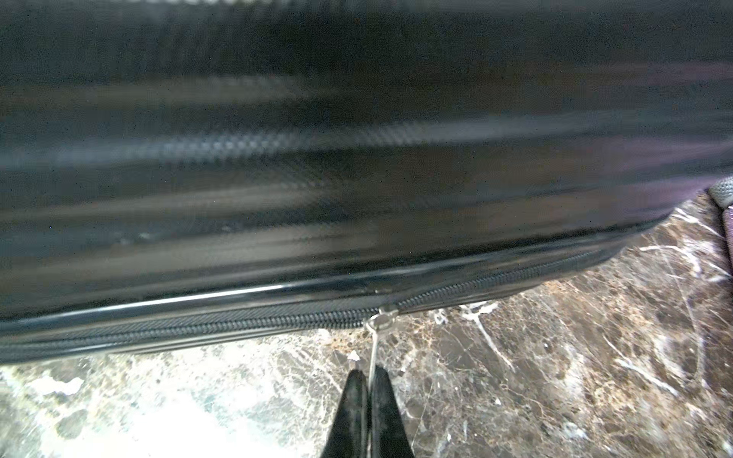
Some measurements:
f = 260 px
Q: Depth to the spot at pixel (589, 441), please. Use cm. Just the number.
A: 18.6
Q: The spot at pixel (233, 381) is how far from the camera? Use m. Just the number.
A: 0.185
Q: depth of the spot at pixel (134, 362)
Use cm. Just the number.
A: 18.4
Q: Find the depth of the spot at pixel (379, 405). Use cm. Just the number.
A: 7.3
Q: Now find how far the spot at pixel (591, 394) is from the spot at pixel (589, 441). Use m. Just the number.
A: 0.031
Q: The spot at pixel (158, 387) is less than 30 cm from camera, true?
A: yep
